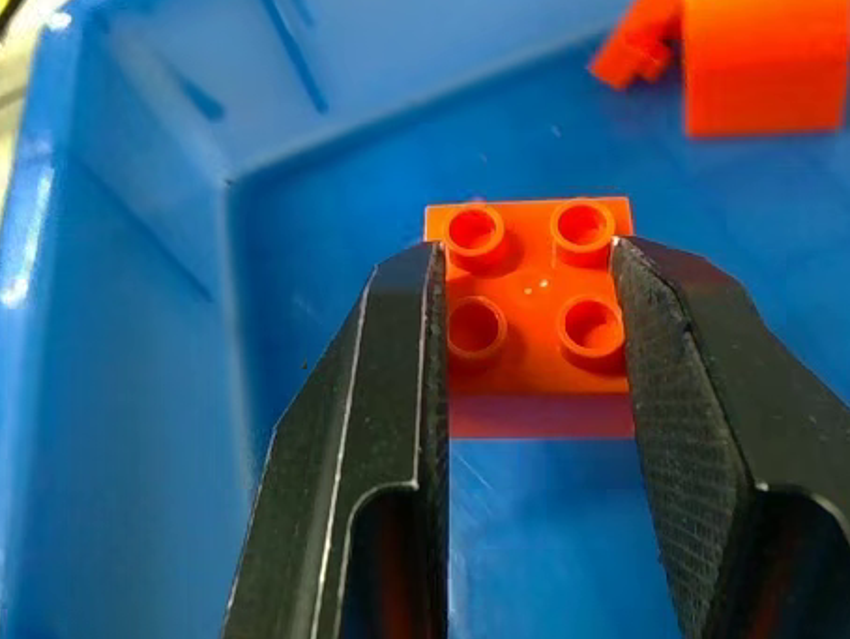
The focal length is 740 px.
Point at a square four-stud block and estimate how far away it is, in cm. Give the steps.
Location: (534, 302)
Edge pixels: (527, 201), (527, 437)
Span in the image = 437 - 201 = 236 px
Physical span ≈ 3.4 cm
Distance = focal length × physical span / span in the image = 740 × 3.4 / 236 = 10.7 cm
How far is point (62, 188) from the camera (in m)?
0.136
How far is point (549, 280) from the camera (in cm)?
10.5
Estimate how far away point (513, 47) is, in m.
0.194
